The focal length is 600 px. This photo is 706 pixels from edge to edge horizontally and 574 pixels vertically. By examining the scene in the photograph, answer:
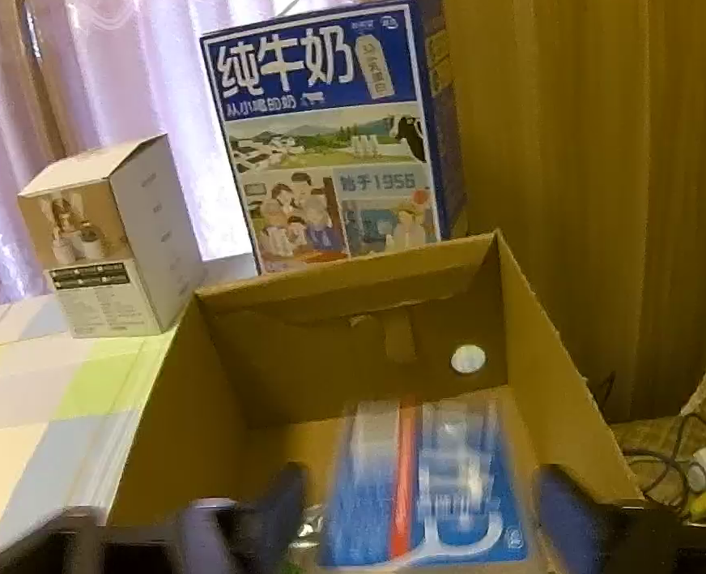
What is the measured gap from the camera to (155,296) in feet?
1.987

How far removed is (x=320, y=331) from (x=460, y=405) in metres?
0.118

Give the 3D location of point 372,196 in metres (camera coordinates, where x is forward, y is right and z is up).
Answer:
(0.573, 0.018, 0.086)

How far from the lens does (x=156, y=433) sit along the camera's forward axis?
29.7 centimetres

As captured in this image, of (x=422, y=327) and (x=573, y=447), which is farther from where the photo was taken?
(x=422, y=327)

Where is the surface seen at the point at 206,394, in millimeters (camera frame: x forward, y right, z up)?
(382, -96, -68)

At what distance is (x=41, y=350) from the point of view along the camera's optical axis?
0.641m

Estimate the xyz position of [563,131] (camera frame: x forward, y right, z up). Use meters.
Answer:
(0.687, 0.251, 0.192)

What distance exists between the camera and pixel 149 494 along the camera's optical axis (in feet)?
0.880

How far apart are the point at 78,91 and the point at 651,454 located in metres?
1.461

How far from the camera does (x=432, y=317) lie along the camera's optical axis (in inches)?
16.08

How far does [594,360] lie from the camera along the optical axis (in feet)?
2.795

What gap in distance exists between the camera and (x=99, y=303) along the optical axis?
0.609 meters

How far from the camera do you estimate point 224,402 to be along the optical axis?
1.341 feet

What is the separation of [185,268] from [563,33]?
0.509m

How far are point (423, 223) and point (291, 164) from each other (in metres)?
0.143

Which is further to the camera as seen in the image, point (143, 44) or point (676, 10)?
point (143, 44)

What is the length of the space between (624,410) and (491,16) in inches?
25.44

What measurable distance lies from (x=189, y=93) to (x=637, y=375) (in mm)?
1197

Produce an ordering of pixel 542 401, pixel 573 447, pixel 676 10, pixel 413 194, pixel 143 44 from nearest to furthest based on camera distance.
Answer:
1. pixel 573 447
2. pixel 542 401
3. pixel 413 194
4. pixel 676 10
5. pixel 143 44

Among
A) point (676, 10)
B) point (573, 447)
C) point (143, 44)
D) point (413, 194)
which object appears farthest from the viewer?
point (143, 44)

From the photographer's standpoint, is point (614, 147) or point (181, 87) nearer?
point (614, 147)

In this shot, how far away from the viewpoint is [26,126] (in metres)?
1.389
